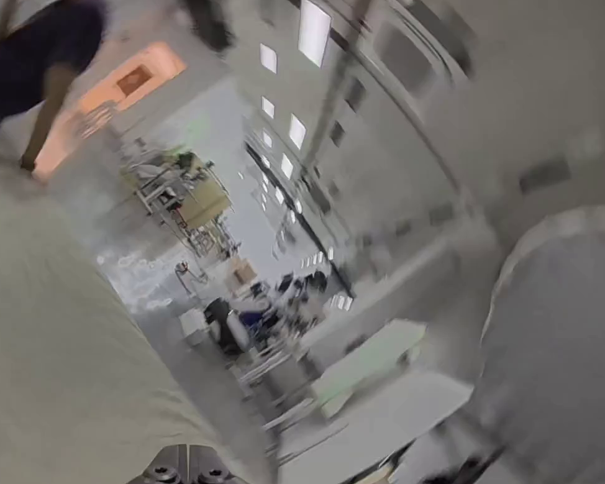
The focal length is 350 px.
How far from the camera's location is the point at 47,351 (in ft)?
1.454

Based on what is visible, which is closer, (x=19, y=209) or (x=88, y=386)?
(x=88, y=386)

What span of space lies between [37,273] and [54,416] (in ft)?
0.997

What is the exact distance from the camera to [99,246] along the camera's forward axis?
2.697 metres

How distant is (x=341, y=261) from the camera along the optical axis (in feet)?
22.709

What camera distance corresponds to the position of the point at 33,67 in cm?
68.7

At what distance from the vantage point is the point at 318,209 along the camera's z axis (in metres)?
6.760

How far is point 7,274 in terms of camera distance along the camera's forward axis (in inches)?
17.19

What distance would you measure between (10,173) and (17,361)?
0.522 meters

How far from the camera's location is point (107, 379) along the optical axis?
0.601m

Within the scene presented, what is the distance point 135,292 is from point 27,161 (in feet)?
8.124

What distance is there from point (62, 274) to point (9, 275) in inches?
8.46

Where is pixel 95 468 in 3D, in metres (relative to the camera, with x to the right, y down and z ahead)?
(-0.297, 0.346, 0.392)

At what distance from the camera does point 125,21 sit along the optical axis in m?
5.153

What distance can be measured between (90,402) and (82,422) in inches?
2.39

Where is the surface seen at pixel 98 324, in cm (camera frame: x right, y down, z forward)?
(-46.6, 18.5, 70.0)

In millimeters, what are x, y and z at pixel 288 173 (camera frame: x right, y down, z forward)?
(-226, -1280, 6654)

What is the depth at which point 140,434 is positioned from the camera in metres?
0.598

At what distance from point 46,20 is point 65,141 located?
138.31 inches
